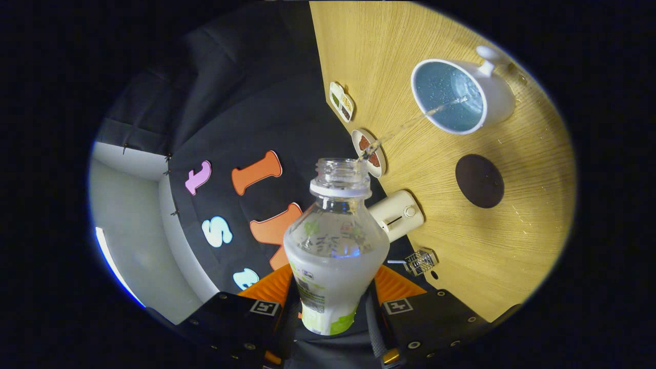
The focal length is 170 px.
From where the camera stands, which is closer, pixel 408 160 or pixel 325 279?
pixel 325 279

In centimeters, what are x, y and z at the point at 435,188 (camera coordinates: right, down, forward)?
(20.7, -0.7, 29.3)

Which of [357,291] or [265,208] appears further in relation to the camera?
[265,208]

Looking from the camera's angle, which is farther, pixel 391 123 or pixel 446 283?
pixel 446 283

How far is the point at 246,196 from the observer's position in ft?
2.527

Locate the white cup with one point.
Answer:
(461, 97)

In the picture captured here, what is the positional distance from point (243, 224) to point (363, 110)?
2.599ft

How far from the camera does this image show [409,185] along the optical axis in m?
0.407

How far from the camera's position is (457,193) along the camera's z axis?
22.8cm

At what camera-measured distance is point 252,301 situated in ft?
0.211

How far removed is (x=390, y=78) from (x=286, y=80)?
2.973 feet

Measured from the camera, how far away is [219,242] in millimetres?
782

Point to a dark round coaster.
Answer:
(479, 181)

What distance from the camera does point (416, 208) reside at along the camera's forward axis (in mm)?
369

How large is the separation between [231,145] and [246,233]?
0.574 meters

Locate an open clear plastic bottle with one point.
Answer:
(333, 246)

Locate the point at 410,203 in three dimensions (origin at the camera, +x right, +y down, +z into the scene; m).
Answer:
(0.188, 0.035, 0.373)

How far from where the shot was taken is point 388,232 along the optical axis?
37.0 cm

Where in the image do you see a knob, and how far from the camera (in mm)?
(411,212), 366 mm

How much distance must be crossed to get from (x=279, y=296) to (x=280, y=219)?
68.4cm

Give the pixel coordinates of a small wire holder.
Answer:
[420, 261]

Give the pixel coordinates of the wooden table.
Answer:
(512, 246)

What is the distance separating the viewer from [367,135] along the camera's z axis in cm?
47.8
